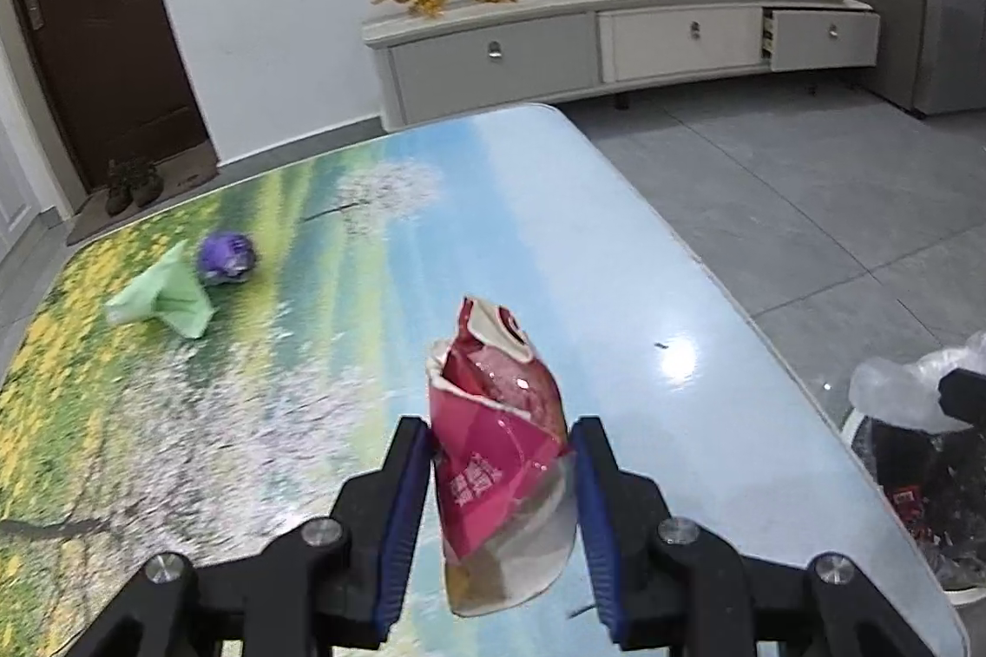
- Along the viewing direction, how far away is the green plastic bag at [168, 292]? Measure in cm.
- 31.7 cm
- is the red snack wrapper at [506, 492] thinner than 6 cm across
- Yes
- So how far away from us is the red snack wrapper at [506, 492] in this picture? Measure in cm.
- 10.0 cm
